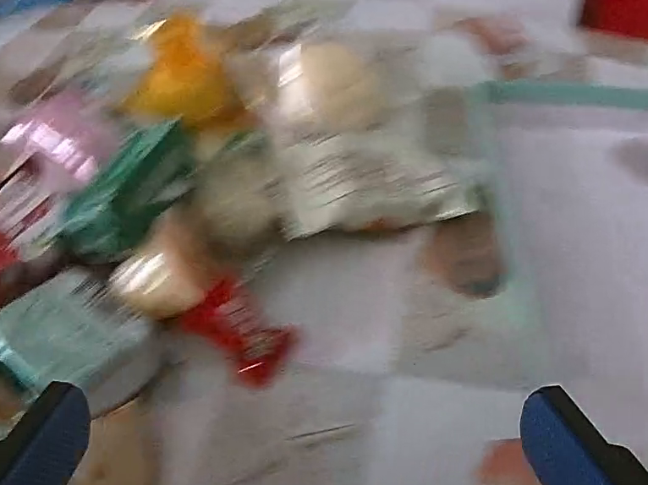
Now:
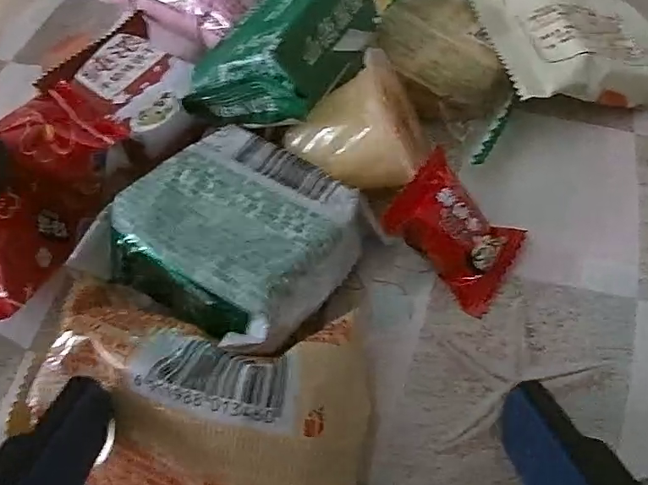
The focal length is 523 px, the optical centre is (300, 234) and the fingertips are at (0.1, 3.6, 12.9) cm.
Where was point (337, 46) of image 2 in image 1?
[159, 196]
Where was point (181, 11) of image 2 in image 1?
[61, 160]
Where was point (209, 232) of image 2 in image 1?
[46, 347]
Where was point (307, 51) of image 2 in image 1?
[133, 203]
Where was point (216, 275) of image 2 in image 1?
[47, 375]
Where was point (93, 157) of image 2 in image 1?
out of view
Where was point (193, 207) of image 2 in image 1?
[38, 329]
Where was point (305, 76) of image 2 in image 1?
[132, 223]
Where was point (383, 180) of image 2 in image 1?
[173, 310]
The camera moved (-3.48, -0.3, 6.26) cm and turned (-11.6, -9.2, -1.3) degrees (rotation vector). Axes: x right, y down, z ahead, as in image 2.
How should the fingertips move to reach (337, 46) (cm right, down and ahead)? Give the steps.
Match in image 1: (159, 196)
Lens distortion: too large to triangulate
Estimated depth ≈ 15.0 cm
Right of the camera ≈ 1.1 cm
Down from the camera ≈ -5.7 cm
From the fingertips = (right, down, depth) - fingertips = (1.1, -5.7, 15.0) - (0.1, 3.6, 12.9) = (1.0, -9.3, 2.1) cm
Would the fingertips close on that exact spot? no
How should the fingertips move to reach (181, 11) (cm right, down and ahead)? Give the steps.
Match in image 1: (61, 160)
Lens distortion: too large to triangulate
Estimated depth ≈ 19.7 cm
Right of the camera ≈ -4.9 cm
Down from the camera ≈ -9.2 cm
From the fingertips = (right, down, depth) - fingertips = (-4.9, -9.2, 19.7) - (0.1, 3.6, 12.9) = (-5.0, -12.8, 6.8) cm
Would the fingertips close on that exact spot? no
